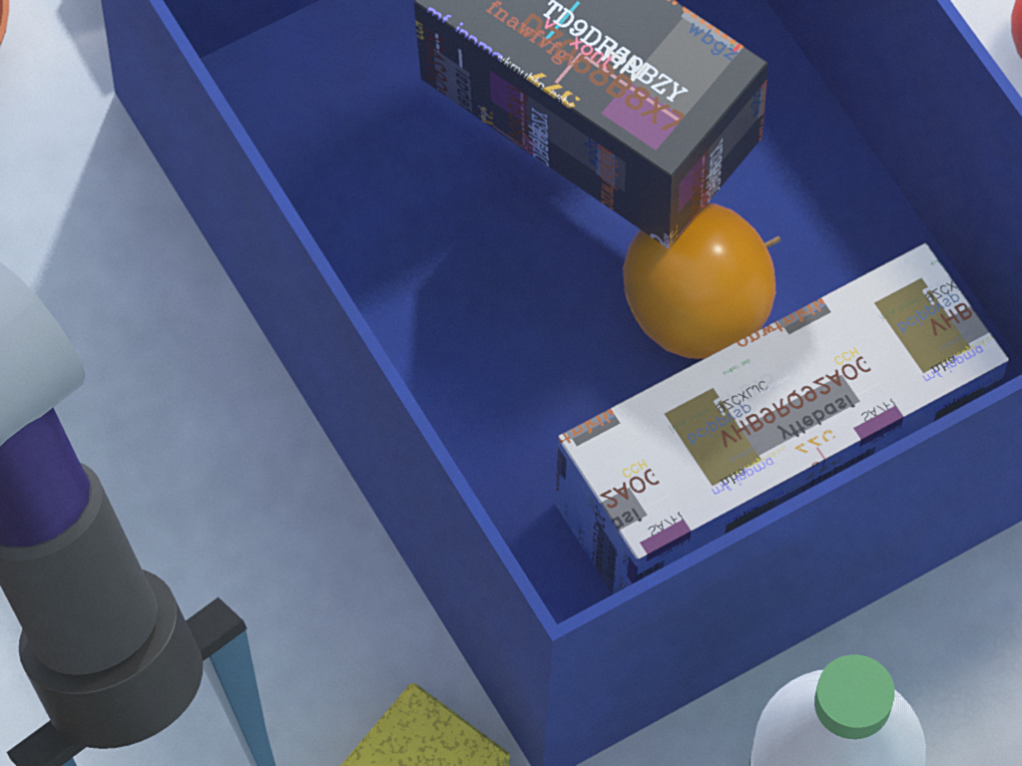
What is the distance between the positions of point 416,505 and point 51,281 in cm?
24.3

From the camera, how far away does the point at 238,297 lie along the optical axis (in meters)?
1.800

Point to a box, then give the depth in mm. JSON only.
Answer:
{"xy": [605, 95], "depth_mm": 1683}

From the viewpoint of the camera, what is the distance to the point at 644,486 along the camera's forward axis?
168.1 cm

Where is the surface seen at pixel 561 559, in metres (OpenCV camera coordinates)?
(0.023, 0.079, 1.744)

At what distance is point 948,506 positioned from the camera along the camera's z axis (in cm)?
168.1

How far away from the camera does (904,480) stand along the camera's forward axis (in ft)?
5.307

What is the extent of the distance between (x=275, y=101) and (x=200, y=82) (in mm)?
188

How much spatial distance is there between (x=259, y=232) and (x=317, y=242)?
12.0 cm

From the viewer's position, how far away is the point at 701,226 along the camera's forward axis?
173.8 cm

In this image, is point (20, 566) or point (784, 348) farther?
point (784, 348)

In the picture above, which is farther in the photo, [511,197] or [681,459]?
[511,197]

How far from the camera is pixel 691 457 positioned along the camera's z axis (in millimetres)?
1688

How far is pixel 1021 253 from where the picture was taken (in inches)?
68.01

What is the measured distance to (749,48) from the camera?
6.098ft

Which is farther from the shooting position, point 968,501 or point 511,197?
point 511,197

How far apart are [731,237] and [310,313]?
0.198 metres

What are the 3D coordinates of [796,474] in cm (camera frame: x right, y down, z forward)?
(12.4, 4.0, 168.5)
